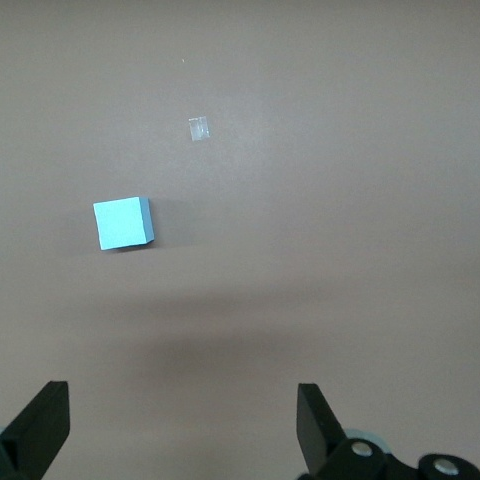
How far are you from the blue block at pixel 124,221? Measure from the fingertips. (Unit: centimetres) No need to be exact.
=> 36
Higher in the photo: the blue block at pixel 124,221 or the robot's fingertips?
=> the blue block at pixel 124,221
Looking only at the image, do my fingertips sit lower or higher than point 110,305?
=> lower
